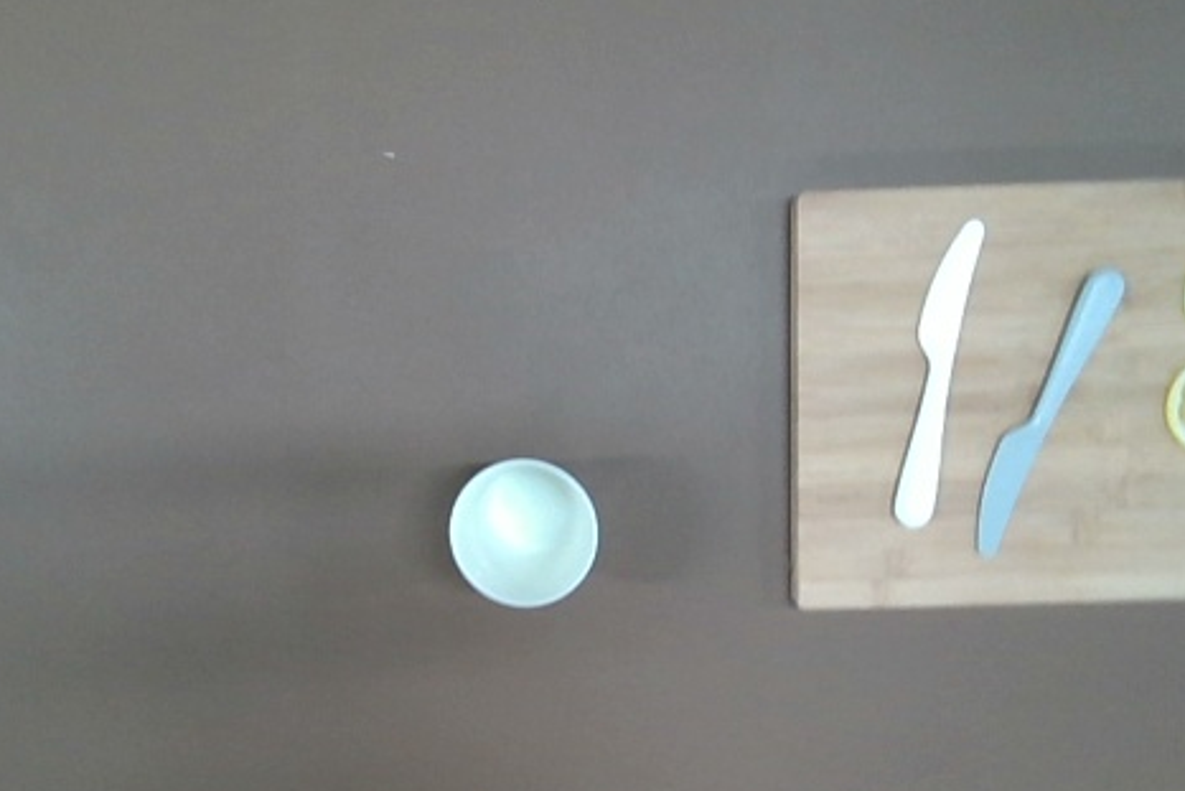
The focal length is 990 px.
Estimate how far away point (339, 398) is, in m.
0.580
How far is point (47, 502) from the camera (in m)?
0.590
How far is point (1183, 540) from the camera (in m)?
0.571
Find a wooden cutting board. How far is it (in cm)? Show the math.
Position in the image: (1127, 517)
Opposite edges: (1074, 185), (1086, 602)
Apparent size = √((1086 - 1074)² + (602 - 185)²) = 417 px
Actual size ≈ 23.9 cm
Depth = focal length · actual size / apparent size = 990 · 23.9 / 417 = 56.7 cm
